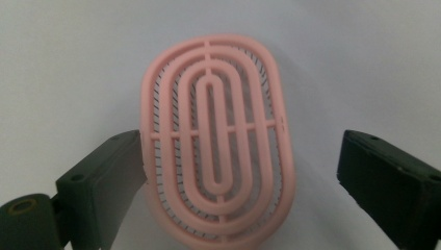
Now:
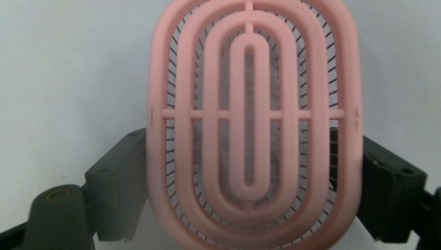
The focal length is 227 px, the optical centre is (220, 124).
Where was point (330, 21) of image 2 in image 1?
[260, 58]
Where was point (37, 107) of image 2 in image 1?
[59, 147]
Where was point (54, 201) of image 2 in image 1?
on the gripper
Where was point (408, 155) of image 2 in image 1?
hidden
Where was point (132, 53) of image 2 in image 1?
[129, 98]
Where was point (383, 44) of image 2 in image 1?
[315, 69]
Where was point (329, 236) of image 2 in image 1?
[280, 214]
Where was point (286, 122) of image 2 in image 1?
[238, 133]
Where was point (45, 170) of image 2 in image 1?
hidden
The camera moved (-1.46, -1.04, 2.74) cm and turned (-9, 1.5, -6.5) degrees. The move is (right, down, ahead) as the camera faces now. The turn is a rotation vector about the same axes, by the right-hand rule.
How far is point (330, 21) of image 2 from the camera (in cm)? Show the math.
Match in image 1: (260, 58)
Lens distortion: small
With the camera's turn undone = (260, 58) rotated by (9, -1.5, 6.5) degrees = (266, 23)
Shift in x = 266 − 330 = -64 px
Pixels from centre = 266 − 220 = 46 px
Depth = (focal length × move right − pixels from centre × move ahead) / shift = (227 × (-1.46) − 46 × 2.74) / (-64) = (-331.42 − 126.04) / (-64) = -457.46 / (-64) = 7.1 cm
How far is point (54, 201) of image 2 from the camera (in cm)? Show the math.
Match in image 1: it moves with the camera, so can't triangulate
Estimated depth ≈ 5.8 cm
